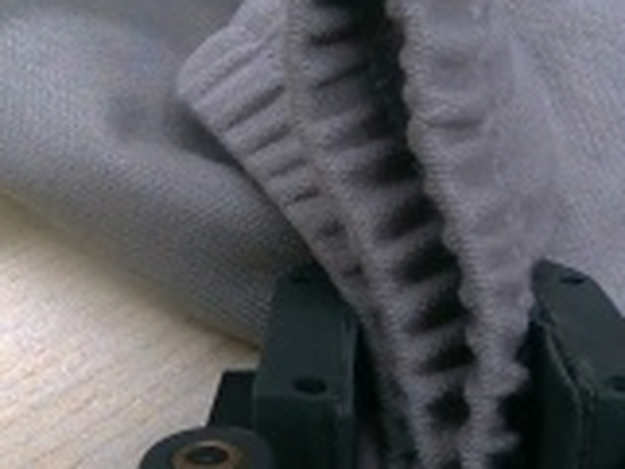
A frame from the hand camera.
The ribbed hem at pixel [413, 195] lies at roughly 92 mm from the camera.
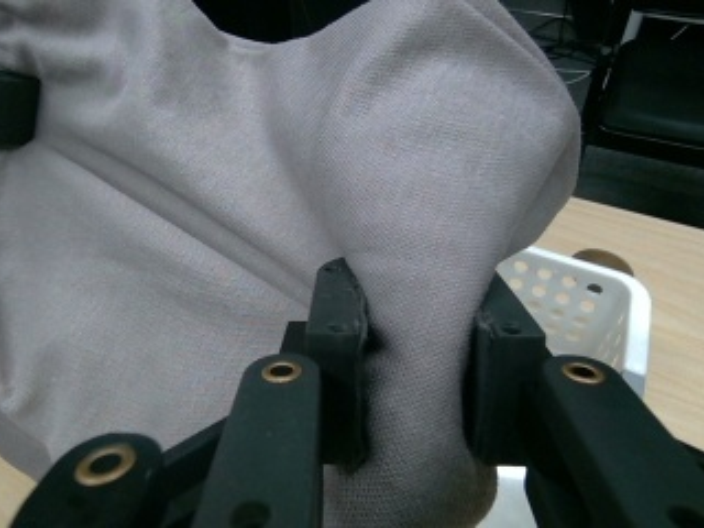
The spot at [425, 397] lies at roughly 81 mm from the camera.
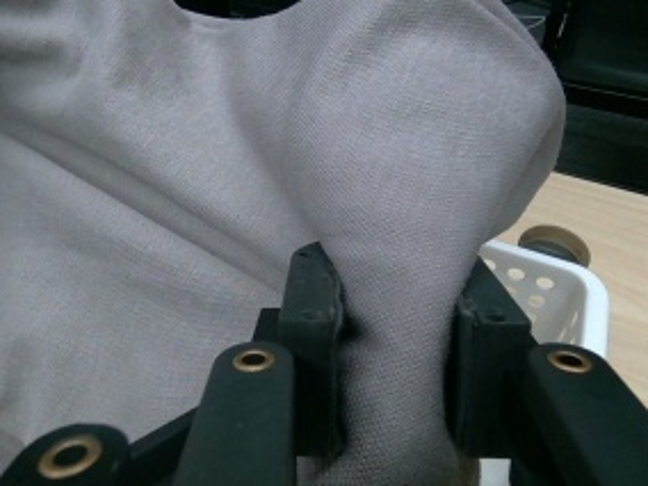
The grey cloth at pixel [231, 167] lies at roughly 119 mm from the camera.
